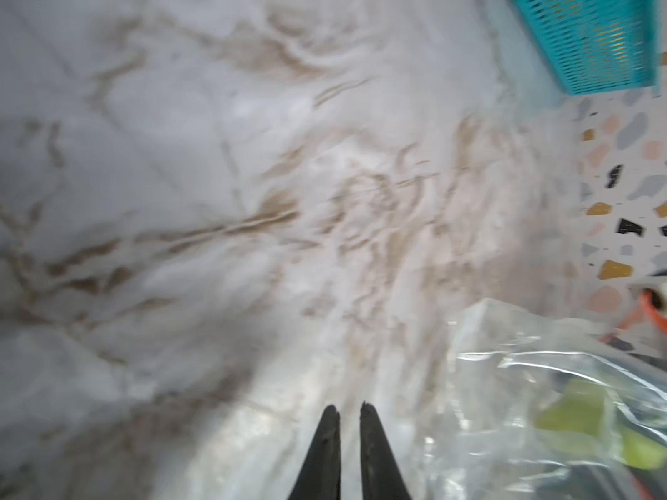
Which of point (x=136, y=464) and point (x=420, y=37) is at the front, depth-wise?
Options: point (x=420, y=37) | point (x=136, y=464)
point (x=136, y=464)
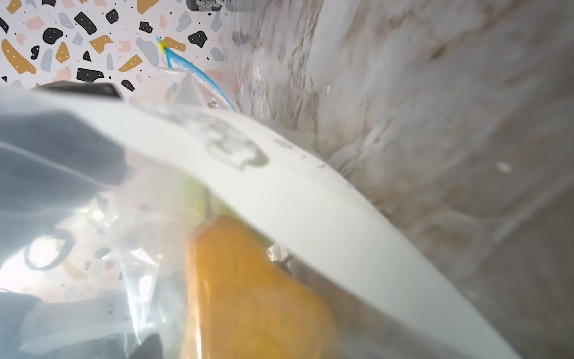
Which of point (x=155, y=18) and point (x=372, y=355) is at the front, depth-wise?
Options: point (x=155, y=18) | point (x=372, y=355)
point (x=372, y=355)
